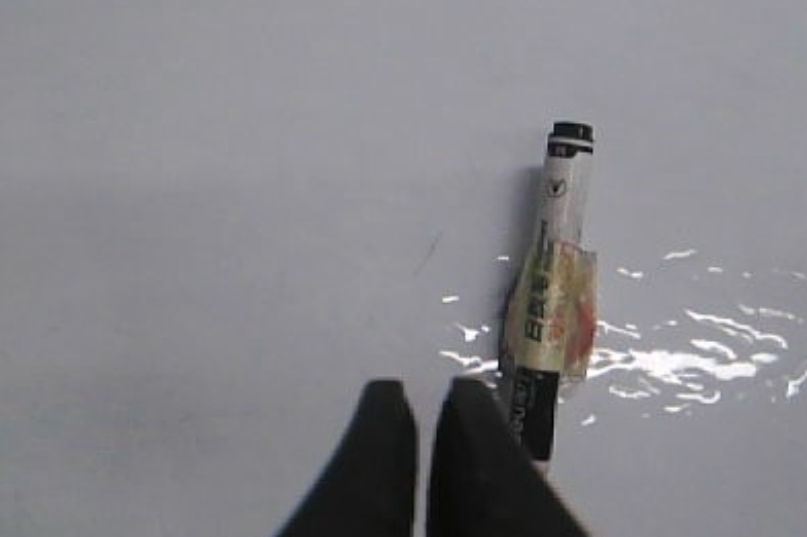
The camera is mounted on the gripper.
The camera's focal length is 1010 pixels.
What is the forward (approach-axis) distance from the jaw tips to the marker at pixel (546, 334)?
Roughly 7.2 inches.
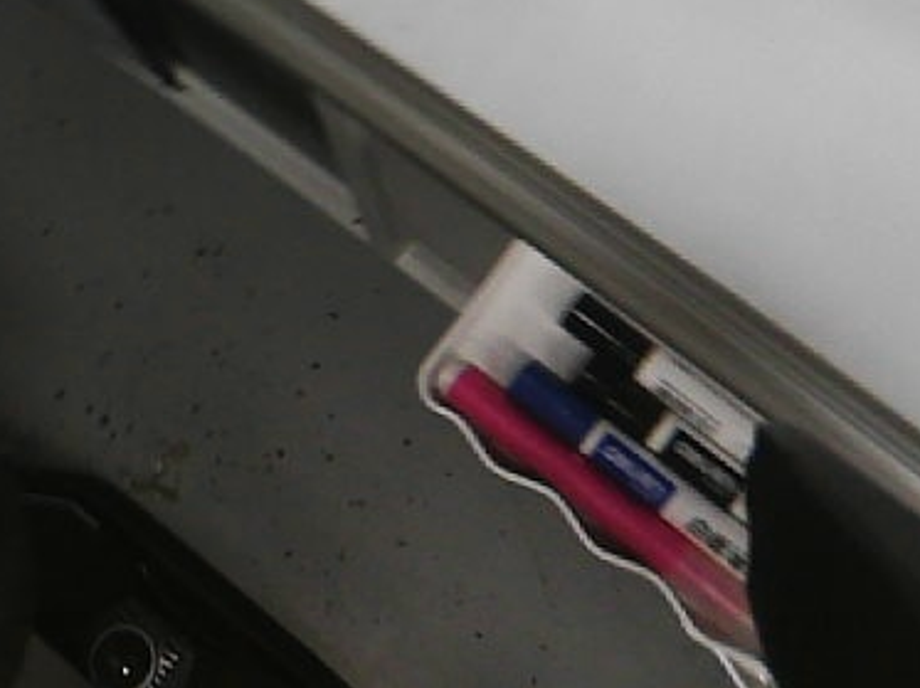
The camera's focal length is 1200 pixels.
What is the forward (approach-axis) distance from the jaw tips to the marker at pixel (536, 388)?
Roughly 10.6 inches.
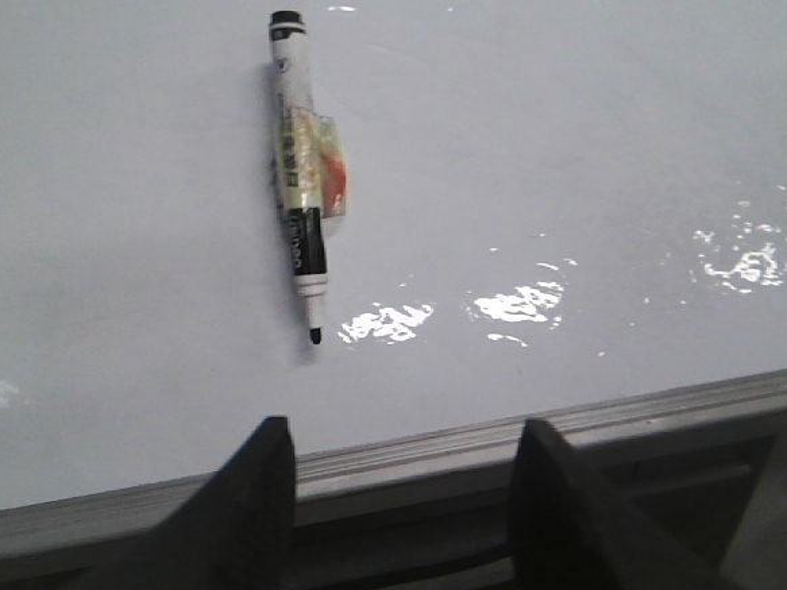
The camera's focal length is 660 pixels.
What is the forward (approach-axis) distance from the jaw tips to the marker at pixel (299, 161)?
Roughly 6.7 inches.
